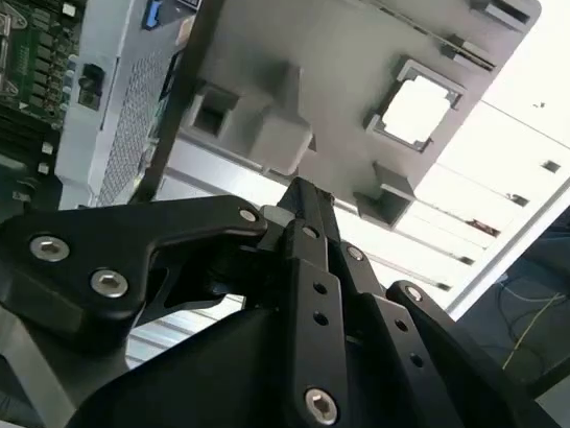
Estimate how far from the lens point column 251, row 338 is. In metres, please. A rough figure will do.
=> It's about 0.08 m away.
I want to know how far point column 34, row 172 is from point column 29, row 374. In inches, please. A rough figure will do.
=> roughly 14 in
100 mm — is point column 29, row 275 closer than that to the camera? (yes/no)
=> Yes
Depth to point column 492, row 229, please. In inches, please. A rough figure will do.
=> Approximately 16 in.
